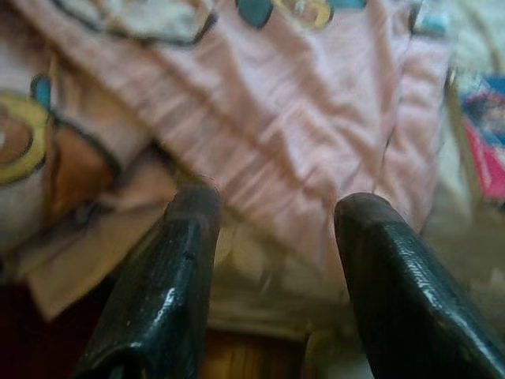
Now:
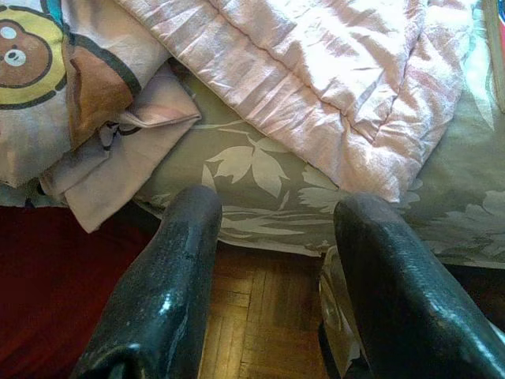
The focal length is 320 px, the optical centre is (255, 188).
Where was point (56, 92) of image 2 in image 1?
[32, 173]
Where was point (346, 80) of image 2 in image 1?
[326, 169]
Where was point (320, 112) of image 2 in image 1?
[302, 200]
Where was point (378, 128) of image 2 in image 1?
hidden
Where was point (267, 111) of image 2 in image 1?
[249, 197]
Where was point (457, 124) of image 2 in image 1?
[436, 215]
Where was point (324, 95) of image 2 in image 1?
[306, 183]
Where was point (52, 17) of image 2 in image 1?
[39, 101]
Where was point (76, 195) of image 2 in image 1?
[42, 275]
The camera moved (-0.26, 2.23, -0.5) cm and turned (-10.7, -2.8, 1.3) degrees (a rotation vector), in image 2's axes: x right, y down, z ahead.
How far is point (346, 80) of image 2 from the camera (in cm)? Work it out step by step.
Match in image 1: (326, 169)
Lens distortion: small
Without the rotation = (326, 169) rotated by (10.7, 2.8, -1.3) degrees = (344, 105)
Shift in y = 105 − 80 = 25 px
Pixels from centre = 105 − 188 = -83 px
Depth = (focal length × move down − pixels from centre × move ahead) ÷ shift = (320 × 2.23 − (-83) × (-0.5)) ÷ 25 = (713.6 − 41.5) ÷ 25 = 672.1 ÷ 25 = 26.9 cm
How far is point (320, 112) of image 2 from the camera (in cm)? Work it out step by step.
Match in image 1: (302, 200)
Lens distortion: small
Without the rotation = (302, 200) rotated by (10.7, 2.8, -1.3) degrees = (318, 138)
Shift in y = 138 − 112 = 26 px
Pixels from centre = 138 − 188 = -50 px
Depth = (focal length × move down − pixels from centre × move ahead) ÷ shift = (320 × 2.23 − (-50) × (-0.5)) ÷ 26 = (713.6 − 25) ÷ 26 = 688.6 ÷ 26 = 26.5 cm
